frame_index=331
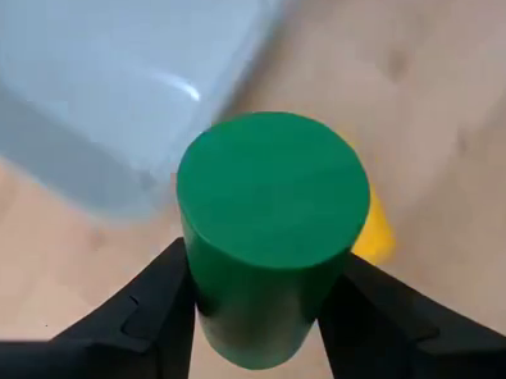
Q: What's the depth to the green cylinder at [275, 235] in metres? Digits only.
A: 0.064
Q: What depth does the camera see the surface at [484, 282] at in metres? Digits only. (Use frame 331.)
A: 0.227
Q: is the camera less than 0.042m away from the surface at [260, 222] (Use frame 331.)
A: No.
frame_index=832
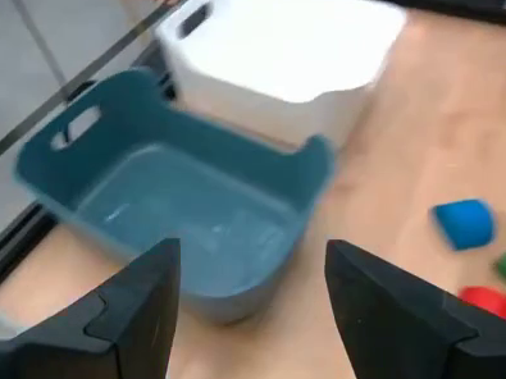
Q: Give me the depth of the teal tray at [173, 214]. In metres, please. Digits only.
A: 0.342
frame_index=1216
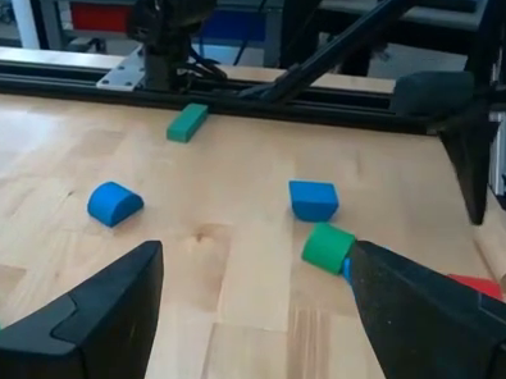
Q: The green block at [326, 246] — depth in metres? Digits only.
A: 0.309
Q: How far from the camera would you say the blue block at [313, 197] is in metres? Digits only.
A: 0.349
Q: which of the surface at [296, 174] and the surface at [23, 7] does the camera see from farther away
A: surface at [23, 7]
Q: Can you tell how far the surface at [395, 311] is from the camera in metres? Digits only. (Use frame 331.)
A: 0.069
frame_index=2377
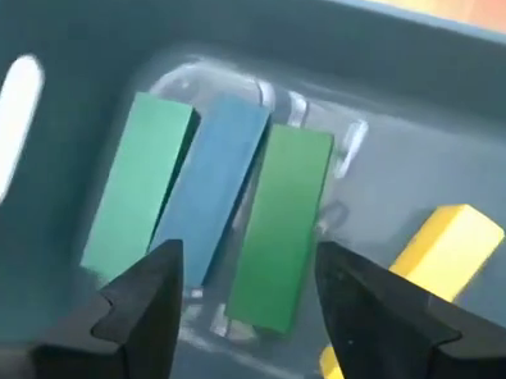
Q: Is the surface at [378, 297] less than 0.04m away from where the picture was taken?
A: No.
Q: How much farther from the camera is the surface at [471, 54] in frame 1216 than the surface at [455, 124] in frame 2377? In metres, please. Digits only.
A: 0.323
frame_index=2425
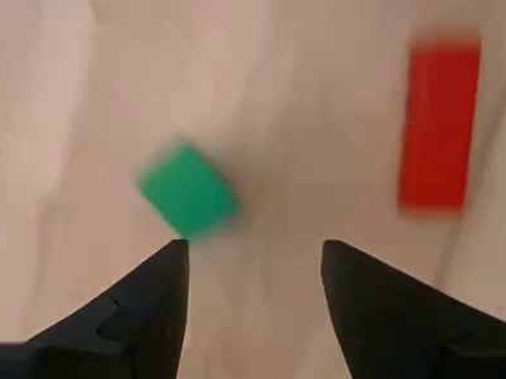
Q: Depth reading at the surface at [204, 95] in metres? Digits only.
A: 0.194
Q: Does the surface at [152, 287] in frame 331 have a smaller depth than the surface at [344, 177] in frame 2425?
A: Yes.
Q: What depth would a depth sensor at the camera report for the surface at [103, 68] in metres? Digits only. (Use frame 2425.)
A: 0.191
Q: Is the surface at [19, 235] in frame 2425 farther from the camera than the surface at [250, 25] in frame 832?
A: No.
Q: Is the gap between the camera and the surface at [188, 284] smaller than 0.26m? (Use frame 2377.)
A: Yes.
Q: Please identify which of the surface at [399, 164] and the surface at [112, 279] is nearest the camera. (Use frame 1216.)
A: surface at [112, 279]
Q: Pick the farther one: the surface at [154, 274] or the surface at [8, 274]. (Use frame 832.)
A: surface at [8, 274]
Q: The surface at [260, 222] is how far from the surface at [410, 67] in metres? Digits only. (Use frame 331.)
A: 0.184
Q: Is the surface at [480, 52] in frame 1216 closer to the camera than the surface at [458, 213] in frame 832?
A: No.
